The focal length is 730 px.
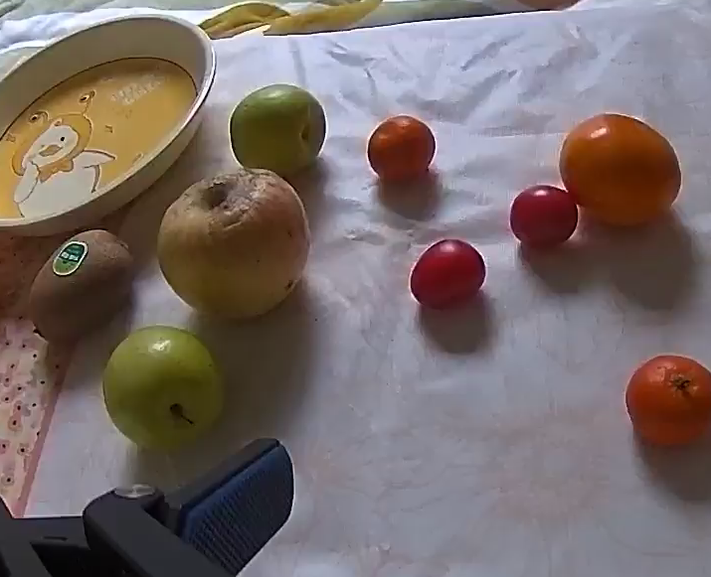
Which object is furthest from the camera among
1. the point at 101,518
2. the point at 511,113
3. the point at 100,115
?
the point at 100,115

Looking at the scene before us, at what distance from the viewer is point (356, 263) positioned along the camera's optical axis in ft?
1.229

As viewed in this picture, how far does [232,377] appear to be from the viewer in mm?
349

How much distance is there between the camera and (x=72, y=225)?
1.343 ft

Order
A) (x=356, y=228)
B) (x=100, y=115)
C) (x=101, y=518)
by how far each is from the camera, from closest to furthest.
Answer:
(x=101, y=518), (x=356, y=228), (x=100, y=115)

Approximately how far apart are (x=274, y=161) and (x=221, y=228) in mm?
89

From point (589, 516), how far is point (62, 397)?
0.856ft

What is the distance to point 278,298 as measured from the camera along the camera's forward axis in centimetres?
35.0

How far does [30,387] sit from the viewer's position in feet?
1.208

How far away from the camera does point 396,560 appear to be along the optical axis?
11.10 inches

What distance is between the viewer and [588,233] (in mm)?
359

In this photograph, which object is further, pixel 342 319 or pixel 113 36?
pixel 113 36

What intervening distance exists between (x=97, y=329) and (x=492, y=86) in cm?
27.0

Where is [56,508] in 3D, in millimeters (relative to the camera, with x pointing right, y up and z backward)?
(-147, -103, -323)

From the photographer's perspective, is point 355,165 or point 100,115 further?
point 100,115

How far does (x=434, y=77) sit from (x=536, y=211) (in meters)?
0.144

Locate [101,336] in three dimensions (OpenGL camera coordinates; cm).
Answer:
(-13.6, -2.5, -37.9)

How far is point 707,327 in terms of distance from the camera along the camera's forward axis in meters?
0.315

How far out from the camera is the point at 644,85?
41.8 cm

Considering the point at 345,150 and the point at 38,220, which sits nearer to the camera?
the point at 38,220

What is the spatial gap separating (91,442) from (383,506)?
148 mm

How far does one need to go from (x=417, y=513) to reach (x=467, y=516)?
0.068 feet

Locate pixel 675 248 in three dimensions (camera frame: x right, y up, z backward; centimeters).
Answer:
(15.8, 2.0, -34.4)
